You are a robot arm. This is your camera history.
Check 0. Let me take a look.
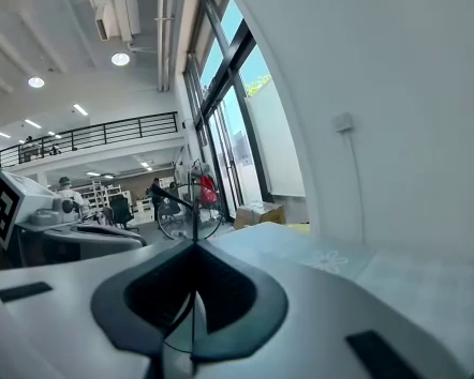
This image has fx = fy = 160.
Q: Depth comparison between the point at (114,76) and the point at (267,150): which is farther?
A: point at (114,76)
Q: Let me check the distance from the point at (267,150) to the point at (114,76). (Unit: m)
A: 6.02
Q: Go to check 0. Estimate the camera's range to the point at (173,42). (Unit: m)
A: 3.08
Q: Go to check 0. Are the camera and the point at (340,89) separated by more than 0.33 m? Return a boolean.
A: true
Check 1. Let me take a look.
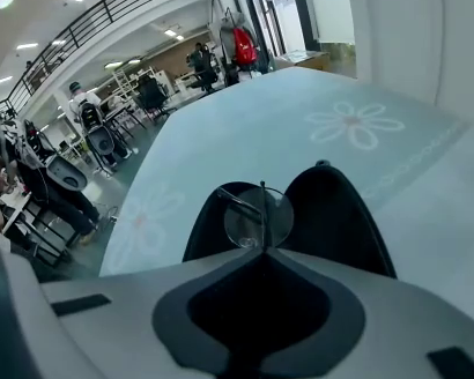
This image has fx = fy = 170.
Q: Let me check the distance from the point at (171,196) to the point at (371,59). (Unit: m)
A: 0.85
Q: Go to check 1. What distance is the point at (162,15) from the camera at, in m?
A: 3.12
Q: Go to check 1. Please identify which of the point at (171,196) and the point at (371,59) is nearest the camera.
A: point at (171,196)
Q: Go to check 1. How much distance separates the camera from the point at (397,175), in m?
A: 0.14
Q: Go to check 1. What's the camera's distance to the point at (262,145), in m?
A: 0.27
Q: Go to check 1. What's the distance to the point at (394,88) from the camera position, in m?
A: 0.43
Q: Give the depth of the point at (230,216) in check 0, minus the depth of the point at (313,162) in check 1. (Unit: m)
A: 3.64
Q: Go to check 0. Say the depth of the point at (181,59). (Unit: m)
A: 3.72
